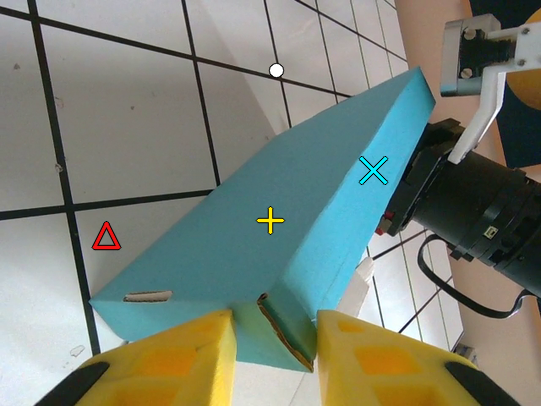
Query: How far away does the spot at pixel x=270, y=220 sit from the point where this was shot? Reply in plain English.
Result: That's 4.9 inches.
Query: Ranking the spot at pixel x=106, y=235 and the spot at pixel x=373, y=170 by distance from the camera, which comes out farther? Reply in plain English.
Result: The spot at pixel x=106, y=235, by depth.
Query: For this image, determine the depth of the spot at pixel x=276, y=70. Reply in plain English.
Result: It's about 12.5 inches away.
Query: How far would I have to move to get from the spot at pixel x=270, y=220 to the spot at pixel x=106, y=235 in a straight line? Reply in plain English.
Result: The distance is about 4.2 inches.
